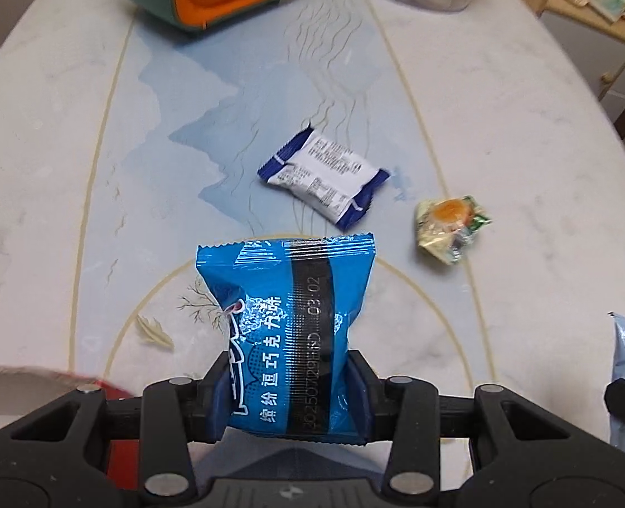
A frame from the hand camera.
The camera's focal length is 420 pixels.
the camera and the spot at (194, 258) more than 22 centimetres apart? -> yes
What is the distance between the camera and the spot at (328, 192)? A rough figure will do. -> Close to 30 centimetres.
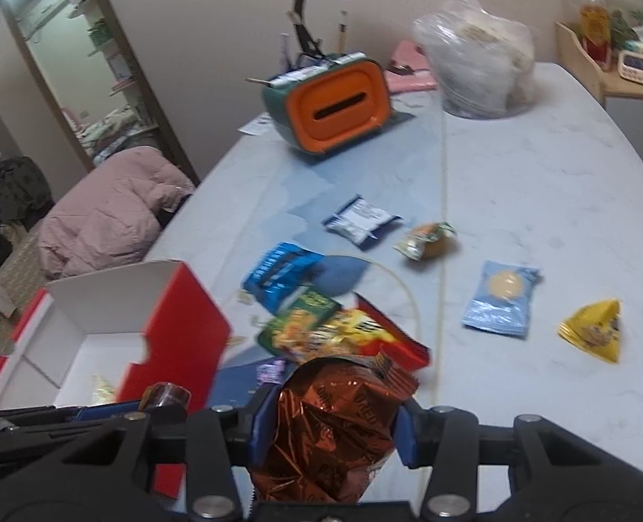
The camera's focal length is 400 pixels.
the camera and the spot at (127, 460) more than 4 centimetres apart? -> yes
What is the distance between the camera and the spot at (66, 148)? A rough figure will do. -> Close to 185 centimetres.
